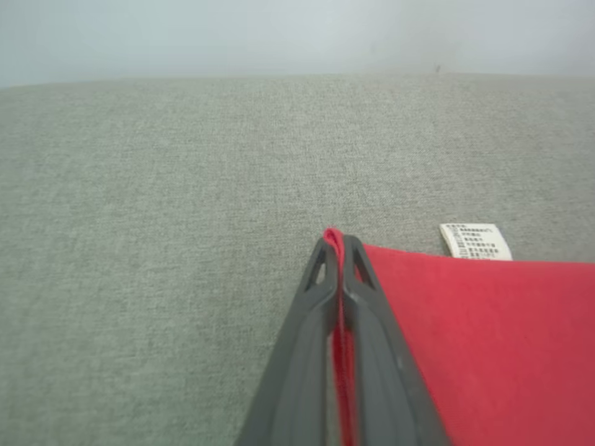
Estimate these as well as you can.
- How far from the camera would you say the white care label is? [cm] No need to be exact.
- 13 cm
